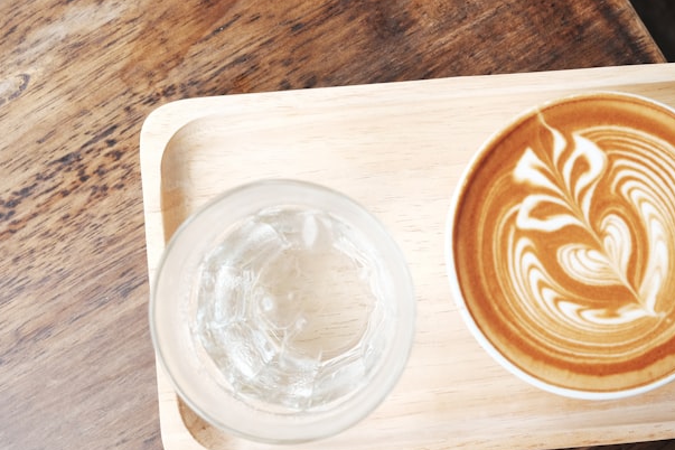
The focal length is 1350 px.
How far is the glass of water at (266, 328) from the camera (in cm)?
48.6
